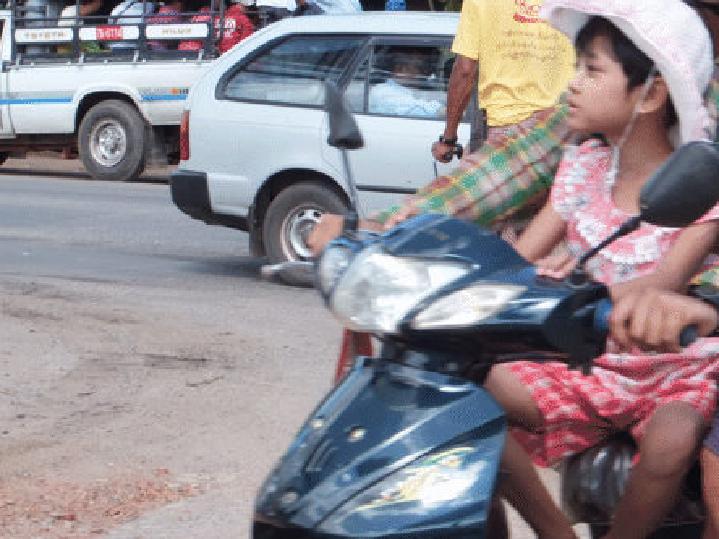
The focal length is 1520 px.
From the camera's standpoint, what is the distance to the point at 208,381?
6602 mm

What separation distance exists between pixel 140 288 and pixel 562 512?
6.52 m

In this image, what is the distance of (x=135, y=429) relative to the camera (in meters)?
5.78

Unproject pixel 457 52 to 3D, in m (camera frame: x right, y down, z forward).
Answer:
(0.47, -1.04, 7.21)

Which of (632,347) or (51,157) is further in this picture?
(51,157)

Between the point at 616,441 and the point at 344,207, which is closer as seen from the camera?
the point at 616,441

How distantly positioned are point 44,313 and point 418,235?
6.18m

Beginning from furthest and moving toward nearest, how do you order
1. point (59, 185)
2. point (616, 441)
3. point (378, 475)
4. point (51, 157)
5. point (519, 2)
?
point (51, 157)
point (59, 185)
point (519, 2)
point (616, 441)
point (378, 475)

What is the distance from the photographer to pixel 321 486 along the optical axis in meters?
2.21

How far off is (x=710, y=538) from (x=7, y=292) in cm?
696

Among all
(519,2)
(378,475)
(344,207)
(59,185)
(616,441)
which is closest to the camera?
(378,475)

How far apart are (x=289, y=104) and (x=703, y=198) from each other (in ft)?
23.7

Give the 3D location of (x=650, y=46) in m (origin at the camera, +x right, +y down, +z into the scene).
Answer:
(0.48, -0.37, 2.48)

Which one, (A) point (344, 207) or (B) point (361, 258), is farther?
(A) point (344, 207)

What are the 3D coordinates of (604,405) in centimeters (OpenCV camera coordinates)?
(43, 24, 263)

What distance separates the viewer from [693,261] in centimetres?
252

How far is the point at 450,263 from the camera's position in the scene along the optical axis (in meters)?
2.24

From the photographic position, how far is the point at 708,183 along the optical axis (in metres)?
2.14

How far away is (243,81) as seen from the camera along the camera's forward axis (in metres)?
9.43

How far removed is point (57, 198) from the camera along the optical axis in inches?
557

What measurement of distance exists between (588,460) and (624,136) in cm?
57

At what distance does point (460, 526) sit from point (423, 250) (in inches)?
16.1

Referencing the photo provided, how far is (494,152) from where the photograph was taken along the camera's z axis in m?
2.95
